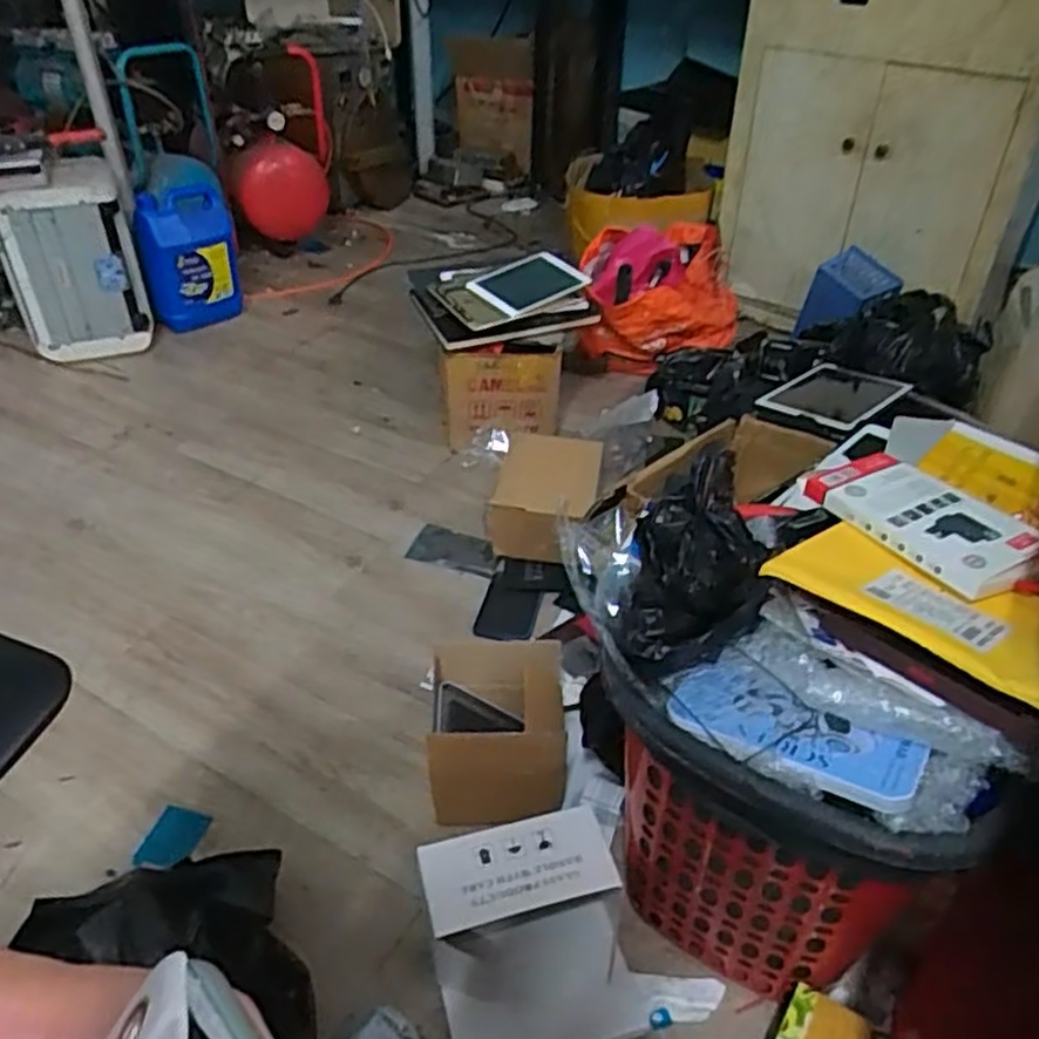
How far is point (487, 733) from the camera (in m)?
0.906
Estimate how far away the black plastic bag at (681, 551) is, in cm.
67.8
